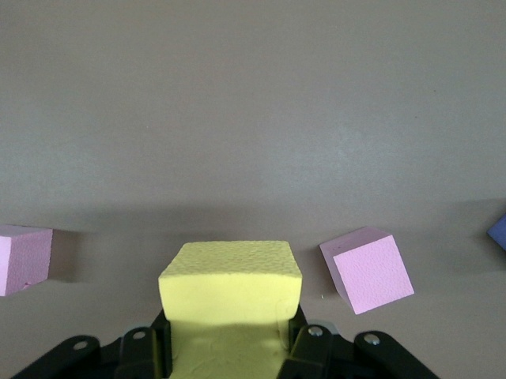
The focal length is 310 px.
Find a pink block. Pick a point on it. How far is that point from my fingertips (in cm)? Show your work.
Where the fingertips would meet: at (234, 302), depth ≈ 16.4 cm
Pink block: at (25, 246), depth ≈ 31.7 cm
Forward = object depth − fingertip depth = 31.7 − 16.4 = 15.3 cm
Right of the fingertips ≈ -22.9 cm
Down from the fingertips ≈ -0.1 cm
Total distance = √(forward² + right² + down²) = √(15.3² + (-22.9)² + (-0.1)²) = 27.5 cm
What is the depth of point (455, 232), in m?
0.345
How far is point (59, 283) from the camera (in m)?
0.357
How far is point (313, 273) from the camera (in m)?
0.350
